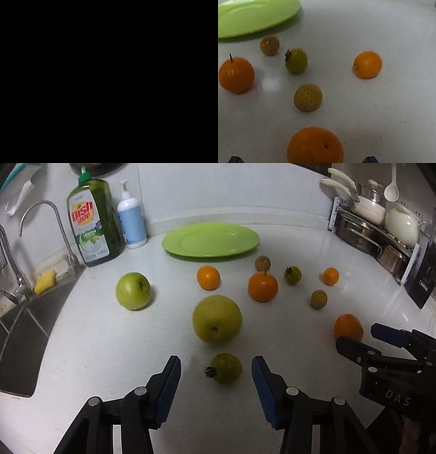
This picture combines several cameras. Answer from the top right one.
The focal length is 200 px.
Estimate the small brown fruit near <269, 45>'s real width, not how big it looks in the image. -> My estimate is 2.7 cm.
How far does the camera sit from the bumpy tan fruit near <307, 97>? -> About 18.1 cm.
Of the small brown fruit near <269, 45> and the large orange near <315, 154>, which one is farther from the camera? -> the small brown fruit
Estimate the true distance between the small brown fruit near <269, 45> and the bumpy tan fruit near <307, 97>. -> That's roughly 11.0 cm.
